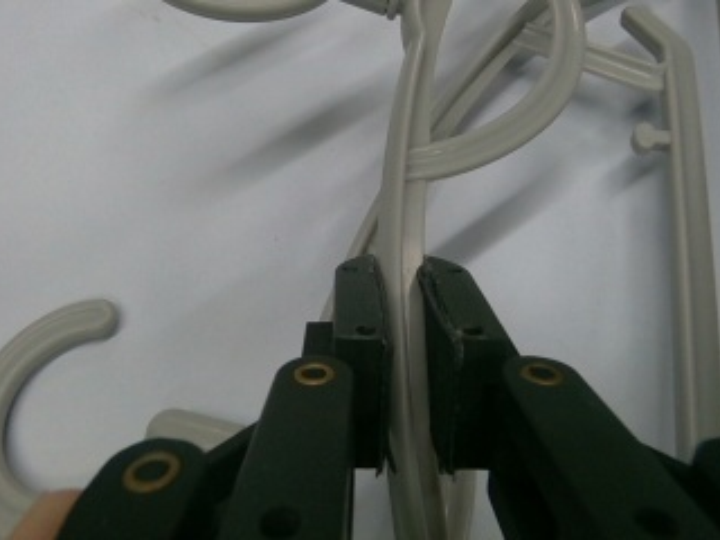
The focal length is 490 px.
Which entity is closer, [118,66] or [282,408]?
[282,408]

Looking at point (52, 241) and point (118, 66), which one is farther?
point (118, 66)

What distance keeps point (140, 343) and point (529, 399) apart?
11.4 cm

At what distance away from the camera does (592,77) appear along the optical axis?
18.1 centimetres

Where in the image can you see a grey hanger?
(408, 203)

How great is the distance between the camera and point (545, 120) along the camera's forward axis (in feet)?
0.39

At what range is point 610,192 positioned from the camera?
16.0 cm

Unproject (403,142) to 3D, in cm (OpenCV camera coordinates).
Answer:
(1.0, -3.1, 11.8)

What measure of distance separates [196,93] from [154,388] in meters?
0.11

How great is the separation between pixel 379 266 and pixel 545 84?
64 millimetres

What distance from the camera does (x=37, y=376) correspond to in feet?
0.44

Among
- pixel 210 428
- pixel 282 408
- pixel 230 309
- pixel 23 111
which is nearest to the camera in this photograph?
pixel 282 408

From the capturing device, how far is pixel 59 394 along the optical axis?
0.437 feet

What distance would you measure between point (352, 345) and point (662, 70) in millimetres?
151

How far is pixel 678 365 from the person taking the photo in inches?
4.64

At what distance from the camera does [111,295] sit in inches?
5.73

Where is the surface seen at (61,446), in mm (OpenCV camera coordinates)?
(-80, 47, 128)

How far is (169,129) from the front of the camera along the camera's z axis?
172 millimetres
